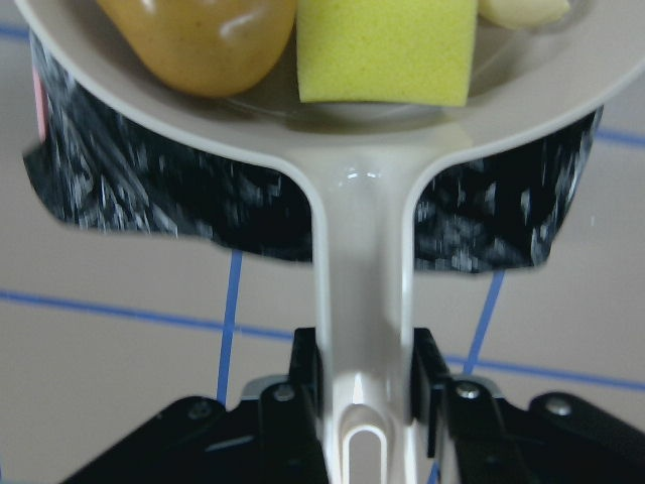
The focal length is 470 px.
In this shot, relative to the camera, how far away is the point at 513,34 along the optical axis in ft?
0.610

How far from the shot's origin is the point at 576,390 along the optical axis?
45.5cm

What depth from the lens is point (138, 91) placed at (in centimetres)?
16.2

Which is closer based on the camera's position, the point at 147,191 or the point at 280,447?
the point at 280,447

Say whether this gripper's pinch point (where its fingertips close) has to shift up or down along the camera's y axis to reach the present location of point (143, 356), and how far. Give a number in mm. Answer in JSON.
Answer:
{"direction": "down", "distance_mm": 69}

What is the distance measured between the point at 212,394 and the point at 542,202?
0.340m

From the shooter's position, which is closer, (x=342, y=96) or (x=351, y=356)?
(x=351, y=356)

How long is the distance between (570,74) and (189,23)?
0.131 m

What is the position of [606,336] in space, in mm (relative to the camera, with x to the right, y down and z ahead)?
(257, 89, 438)

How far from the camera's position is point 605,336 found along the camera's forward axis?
43.8 cm

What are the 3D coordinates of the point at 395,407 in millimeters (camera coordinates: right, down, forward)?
(21, 53, 149)

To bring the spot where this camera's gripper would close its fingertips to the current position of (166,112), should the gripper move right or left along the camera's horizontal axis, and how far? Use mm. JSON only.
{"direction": "left", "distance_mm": 67}

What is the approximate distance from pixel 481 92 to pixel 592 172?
10.09 inches

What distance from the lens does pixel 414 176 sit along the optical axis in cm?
14.8

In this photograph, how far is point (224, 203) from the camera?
266 mm

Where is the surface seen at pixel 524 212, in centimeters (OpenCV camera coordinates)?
(11.4, -1.7, 27.6)

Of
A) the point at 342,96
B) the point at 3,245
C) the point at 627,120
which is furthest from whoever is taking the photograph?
the point at 3,245

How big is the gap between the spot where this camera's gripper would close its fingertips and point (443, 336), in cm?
29.6

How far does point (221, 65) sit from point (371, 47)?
5.7cm

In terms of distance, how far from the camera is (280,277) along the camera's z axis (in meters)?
0.416

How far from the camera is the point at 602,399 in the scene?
1.505ft

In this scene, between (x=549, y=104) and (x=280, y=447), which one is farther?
(x=549, y=104)

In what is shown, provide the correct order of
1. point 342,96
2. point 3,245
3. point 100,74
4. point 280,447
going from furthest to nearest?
1. point 3,245
2. point 342,96
3. point 100,74
4. point 280,447

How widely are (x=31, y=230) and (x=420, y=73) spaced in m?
0.370

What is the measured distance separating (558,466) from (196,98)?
0.576 feet

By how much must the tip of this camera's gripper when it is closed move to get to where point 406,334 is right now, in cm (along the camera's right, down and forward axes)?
(1.2, -1.0, -1.4)

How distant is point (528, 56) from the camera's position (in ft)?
0.597
